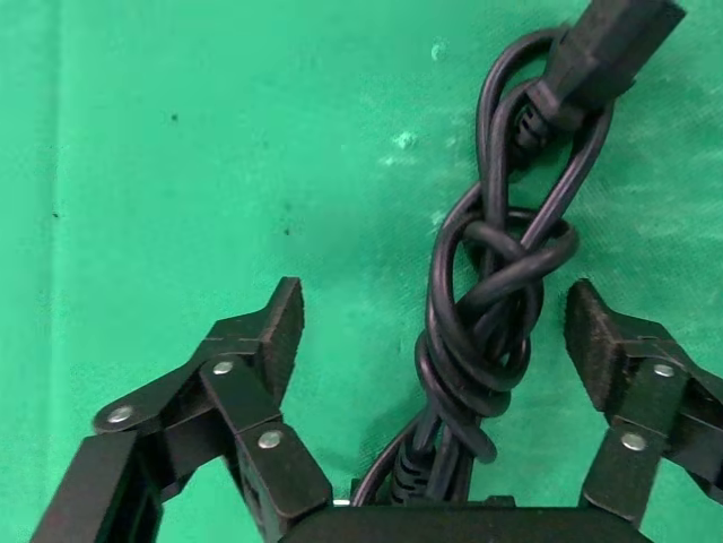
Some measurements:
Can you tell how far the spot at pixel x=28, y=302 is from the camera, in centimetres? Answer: 22.8cm
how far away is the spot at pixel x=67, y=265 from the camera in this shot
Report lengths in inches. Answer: 8.6in
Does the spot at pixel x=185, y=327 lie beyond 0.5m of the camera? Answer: no
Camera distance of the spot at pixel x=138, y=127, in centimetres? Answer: 19.7cm
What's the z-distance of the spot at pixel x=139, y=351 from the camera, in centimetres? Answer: 21.5cm
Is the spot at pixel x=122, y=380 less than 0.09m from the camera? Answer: no
